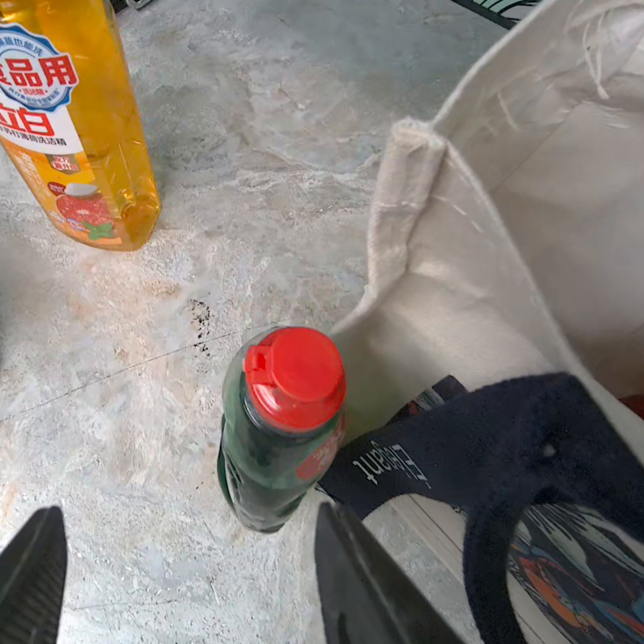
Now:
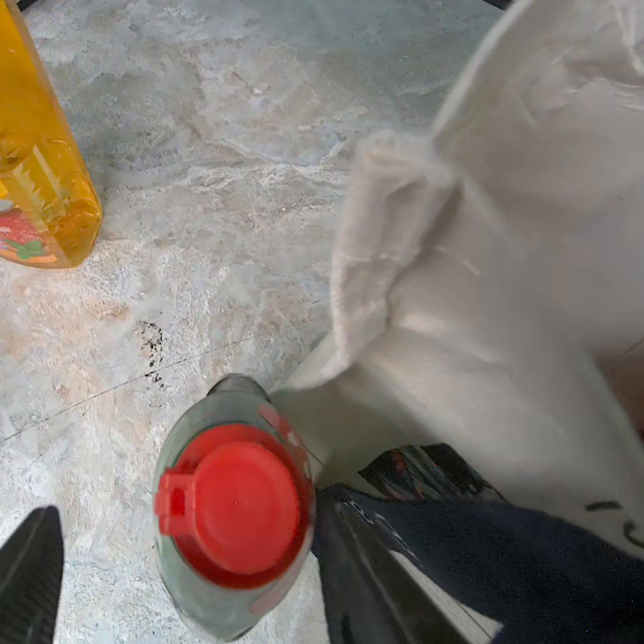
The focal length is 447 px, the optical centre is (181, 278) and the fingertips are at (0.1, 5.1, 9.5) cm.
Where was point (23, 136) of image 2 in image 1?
[111, 134]
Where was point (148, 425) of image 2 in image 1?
[195, 387]
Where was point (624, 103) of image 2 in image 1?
[609, 122]
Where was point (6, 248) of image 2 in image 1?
[80, 230]
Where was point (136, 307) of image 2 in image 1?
[187, 287]
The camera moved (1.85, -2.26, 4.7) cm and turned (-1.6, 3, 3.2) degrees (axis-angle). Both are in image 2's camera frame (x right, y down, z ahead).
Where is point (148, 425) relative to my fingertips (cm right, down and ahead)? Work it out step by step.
Match in image 1: (195, 387)
Lens distortion: small
Corrected for the turn = (195, 387) rotated by (1.6, -3, -3.2) degrees = (177, 374)
Shift in y = 374 - 425 = -51 px
Pixels from centre = 374 - 278 = 96 px
Depth = (focal length · move down - pixels from centre · move ahead) / shift = (447 · (-2.26) - 96 · 4.7) / (-51) = (-1010.22 - 451.2) / (-51) = -1461.42 / (-51) = 28.7 cm
Right of the camera ≈ -2.1 cm
Down from the camera ≈ 8.8 cm
From the fingertips = (right, down, depth) - fingertips = (-2.1, 8.8, 28.7) - (0.1, 5.1, 9.5) = (-2.2, 3.7, 19.2) cm
Is that point where the fingertips would close? no
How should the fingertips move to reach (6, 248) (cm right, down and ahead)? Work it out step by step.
Match in image 1: (80, 230)
Lens distortion: small
Corrected for the turn = (80, 230) rotated by (1.6, -3, -3.2) degrees = (52, 223)
Shift in x = 52 - 6 = 46 px
Pixels from centre = 52 - 181 = -129 px
Depth = (focal length · move right - pixels from centre · move ahead) / shift = (447 · 1.85 - (-129) · 4.7) / 46 = (826.95 - (-606.3)) / 46 = 1433.25 / 46 = 31.2 cm
Right of the camera ≈ -12.2 cm
Down from the camera ≈ -1.9 cm
From the fingertips = (right, down, depth) - fingertips = (-12.2, -1.9, 31.2) - (0.1, 5.1, 9.5) = (-12.3, -7.0, 21.7) cm
Is that point where the fingertips would close? no
